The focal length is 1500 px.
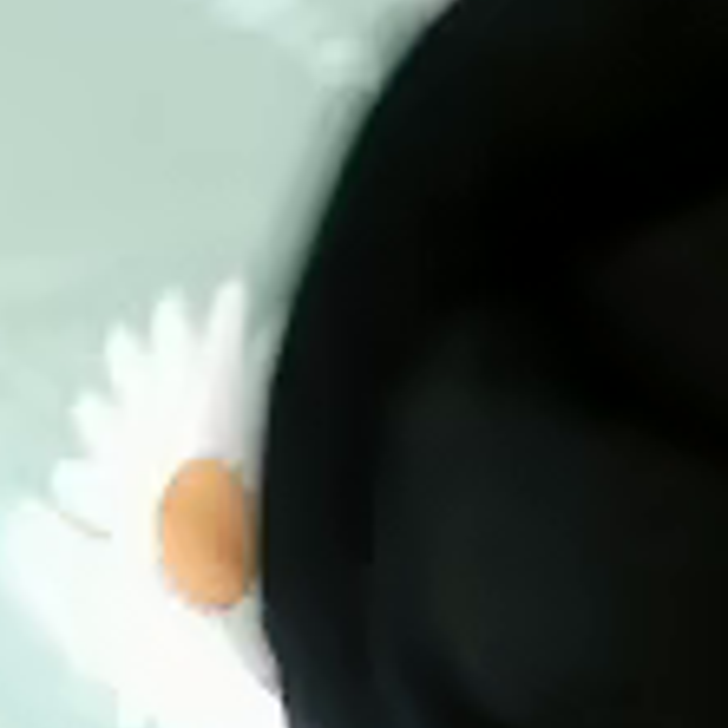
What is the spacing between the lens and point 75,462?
0.429 metres

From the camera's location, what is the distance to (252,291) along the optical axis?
1.257ft

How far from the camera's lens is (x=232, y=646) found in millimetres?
390

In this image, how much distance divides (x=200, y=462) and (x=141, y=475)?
2.4 cm

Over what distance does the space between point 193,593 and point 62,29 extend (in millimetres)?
159

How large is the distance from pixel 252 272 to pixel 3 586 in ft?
0.455

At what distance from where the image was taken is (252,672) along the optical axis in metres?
0.385

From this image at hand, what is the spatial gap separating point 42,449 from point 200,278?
3.21 inches

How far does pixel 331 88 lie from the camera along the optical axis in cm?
36.5

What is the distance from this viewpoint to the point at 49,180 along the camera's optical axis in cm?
43.3

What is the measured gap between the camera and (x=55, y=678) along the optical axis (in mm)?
436

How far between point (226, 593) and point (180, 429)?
4.6cm

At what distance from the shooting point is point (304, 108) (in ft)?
1.214

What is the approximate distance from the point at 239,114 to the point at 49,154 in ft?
0.246

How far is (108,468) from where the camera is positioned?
42.0 centimetres

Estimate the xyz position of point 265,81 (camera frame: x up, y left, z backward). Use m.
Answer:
(0.068, 0.024, -0.378)

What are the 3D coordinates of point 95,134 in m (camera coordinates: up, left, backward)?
(0.062, 0.073, -0.419)

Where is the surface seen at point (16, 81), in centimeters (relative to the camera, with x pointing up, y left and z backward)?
(7.9, 9.9, -44.1)
